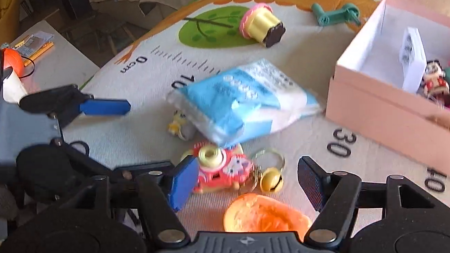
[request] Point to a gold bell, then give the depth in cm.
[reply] x=271, y=182, 19 centimeters
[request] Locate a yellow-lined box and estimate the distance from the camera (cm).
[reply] I can't tell, because I don't see any yellow-lined box.
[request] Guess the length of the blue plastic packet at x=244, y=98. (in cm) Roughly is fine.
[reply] 13 centimeters.
